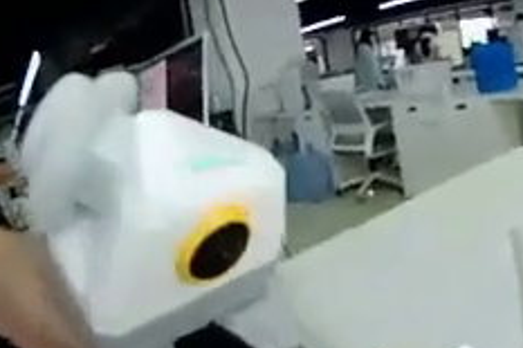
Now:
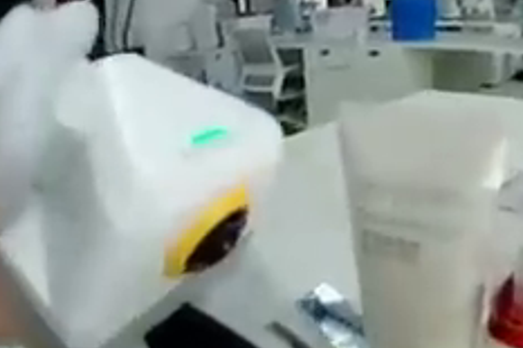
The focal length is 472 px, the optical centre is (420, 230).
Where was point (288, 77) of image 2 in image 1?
[378, 135]
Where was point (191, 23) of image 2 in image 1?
[278, 86]
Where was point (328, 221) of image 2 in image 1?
[454, 286]
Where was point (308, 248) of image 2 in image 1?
[440, 313]
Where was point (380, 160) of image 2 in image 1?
out of view
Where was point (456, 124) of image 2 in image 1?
out of view
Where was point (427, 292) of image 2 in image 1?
out of view
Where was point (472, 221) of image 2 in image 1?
out of view
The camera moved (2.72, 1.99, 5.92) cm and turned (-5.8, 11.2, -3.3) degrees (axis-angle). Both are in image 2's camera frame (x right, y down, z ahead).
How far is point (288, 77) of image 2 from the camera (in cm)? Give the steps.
Same point in image 1: (378, 135)
Lens distortion: too large to triangulate
Depth by eye ≈ 330.1 cm
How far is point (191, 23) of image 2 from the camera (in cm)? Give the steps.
Same point in image 1: (278, 86)
Lens distortion: too large to triangulate
Depth by eye ≈ 366.6 cm
